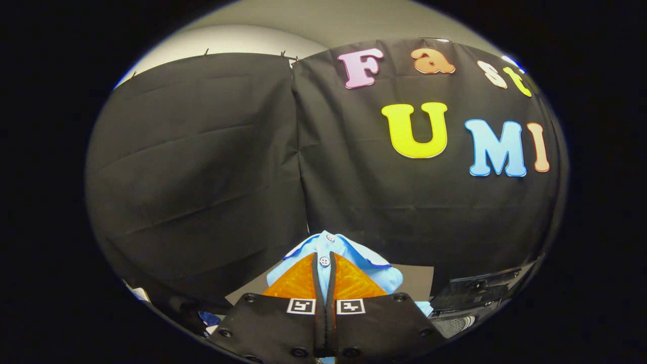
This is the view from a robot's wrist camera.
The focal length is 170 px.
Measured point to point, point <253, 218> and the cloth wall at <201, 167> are 38 cm apart.
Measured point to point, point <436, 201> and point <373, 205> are 33 cm apart.
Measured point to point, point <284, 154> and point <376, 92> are 62 cm apart.
